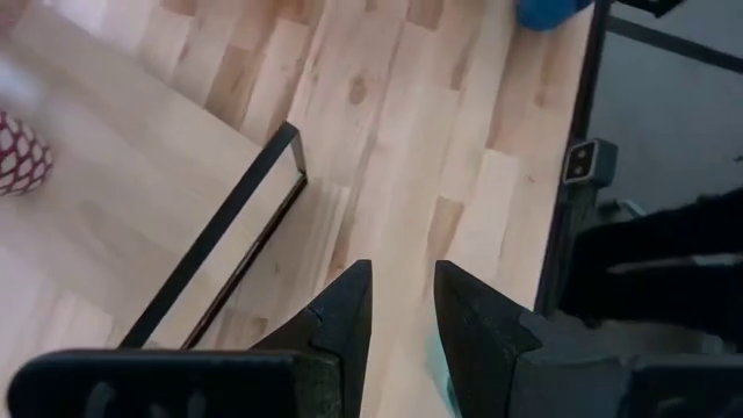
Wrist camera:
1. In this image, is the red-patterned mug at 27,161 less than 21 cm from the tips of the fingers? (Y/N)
N.
